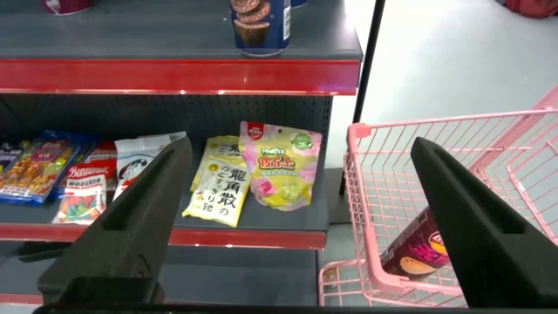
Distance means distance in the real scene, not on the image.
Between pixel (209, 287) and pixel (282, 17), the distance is 900 millimeters.
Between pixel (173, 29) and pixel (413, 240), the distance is 432 millimeters.
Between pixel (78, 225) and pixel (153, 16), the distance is 513 millimeters.
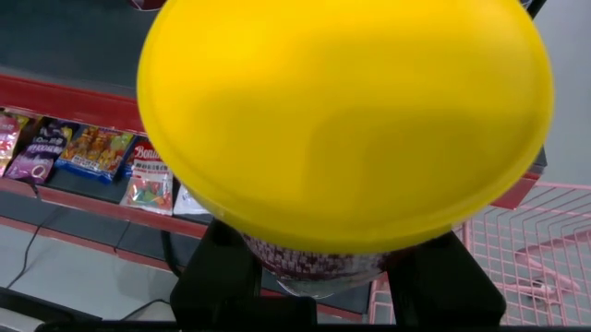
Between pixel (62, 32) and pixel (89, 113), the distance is 123 millimeters.
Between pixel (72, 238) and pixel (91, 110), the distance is 1016 millimeters.
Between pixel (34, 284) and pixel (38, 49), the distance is 1123 millimeters.
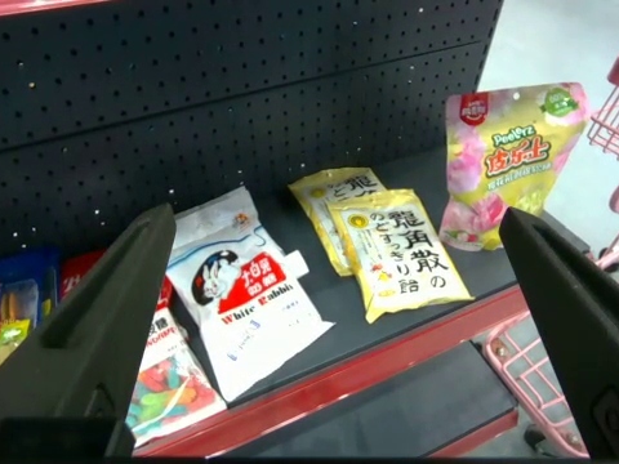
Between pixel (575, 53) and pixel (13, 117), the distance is 2862 millimeters.
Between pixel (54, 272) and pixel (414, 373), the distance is 679 millimeters.
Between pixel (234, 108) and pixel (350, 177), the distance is 205 millimeters.
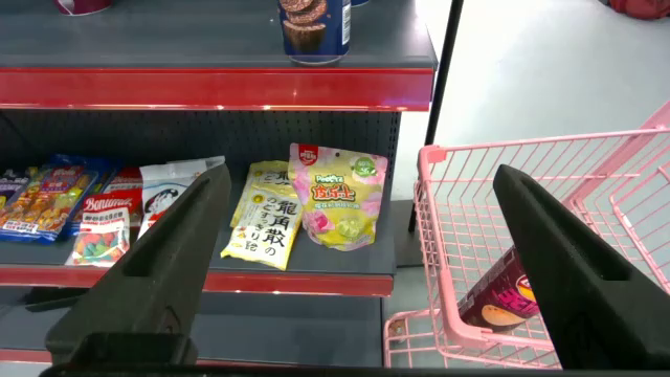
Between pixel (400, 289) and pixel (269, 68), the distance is 970 millimeters.
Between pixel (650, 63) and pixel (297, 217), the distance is 2755 millimeters.
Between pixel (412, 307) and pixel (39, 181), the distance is 1054 millimeters.
